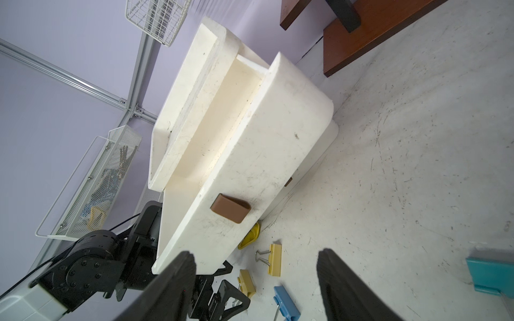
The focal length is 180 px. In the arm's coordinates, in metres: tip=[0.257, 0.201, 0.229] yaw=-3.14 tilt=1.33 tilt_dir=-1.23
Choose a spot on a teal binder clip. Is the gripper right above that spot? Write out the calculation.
Teal binder clip: at (286, 306)
Spot straight below the gripper: (414, 291)
Gap right in the image ≈ -0.179 m
Gap up in the image ≈ -0.011 m
Image right, in the arm's axes = (cos(yaw), sin(yaw)) = (cos(-3.14), sin(-3.14)) = (-1.000, -0.002)
Image up, in the arm's axes = (-sin(yaw), cos(yaw)) = (0.002, -1.000)
Move = gap right · image right + gap up · image up = -0.179 · (-1.000, -0.002) + (-0.011) · (0.002, -1.000) = (0.179, 0.011) m
New position = tip + move = (0.257, 0.201) + (0.179, 0.011) = (0.436, 0.212) m
Distance to move = √(0.179² + 0.011²) = 0.179 m
Lined up (within 0.02 m)? 0.179 ≥ 0.02, so no
